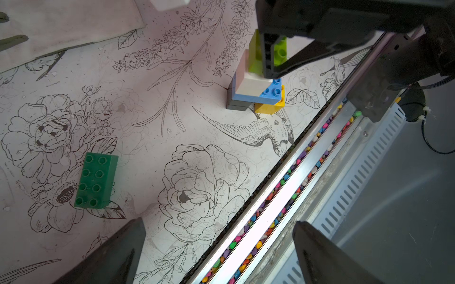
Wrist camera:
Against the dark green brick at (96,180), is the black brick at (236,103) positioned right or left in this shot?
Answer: right
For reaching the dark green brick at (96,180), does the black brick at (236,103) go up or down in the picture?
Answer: down
